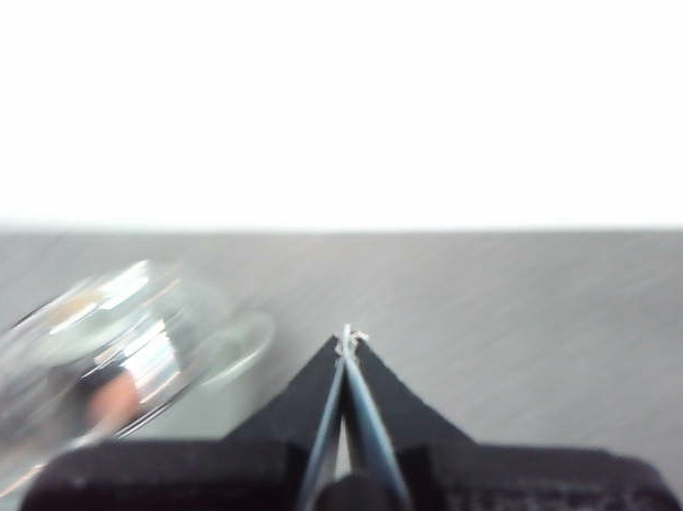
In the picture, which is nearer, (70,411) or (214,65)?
(70,411)

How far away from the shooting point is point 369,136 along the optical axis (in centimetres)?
80.7

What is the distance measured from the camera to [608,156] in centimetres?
74.5

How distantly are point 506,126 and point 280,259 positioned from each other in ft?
1.337

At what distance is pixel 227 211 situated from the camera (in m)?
0.931

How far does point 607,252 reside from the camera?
2.386 ft

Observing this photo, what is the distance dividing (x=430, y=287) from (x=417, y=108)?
0.923 feet

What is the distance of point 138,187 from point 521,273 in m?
0.694

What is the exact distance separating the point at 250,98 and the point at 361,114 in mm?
184

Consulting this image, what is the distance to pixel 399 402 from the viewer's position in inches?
3.63

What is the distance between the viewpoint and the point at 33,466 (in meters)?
0.388

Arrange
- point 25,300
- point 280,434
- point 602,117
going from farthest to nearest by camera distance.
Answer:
point 25,300
point 602,117
point 280,434

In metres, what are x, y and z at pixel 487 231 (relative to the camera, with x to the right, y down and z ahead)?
(0.237, -0.039, 0.803)

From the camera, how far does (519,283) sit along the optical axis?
692 mm

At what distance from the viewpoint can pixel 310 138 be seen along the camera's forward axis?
32.68 inches

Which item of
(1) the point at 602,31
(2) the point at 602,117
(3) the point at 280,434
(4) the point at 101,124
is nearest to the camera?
(3) the point at 280,434

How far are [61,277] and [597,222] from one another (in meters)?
0.867

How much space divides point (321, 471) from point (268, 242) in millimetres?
768

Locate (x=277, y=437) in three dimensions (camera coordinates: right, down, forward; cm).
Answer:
(-1.0, 2.9, 7.9)

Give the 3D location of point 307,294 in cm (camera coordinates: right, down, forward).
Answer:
(-4.9, 5.6, 72.2)

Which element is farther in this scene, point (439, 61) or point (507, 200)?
point (507, 200)

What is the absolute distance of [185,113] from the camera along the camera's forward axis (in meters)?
0.845

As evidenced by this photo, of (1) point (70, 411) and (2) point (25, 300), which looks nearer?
(1) point (70, 411)
